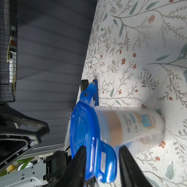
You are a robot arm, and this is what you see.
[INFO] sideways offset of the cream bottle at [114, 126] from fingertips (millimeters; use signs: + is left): -12
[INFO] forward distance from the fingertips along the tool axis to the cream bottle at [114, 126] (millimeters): 32
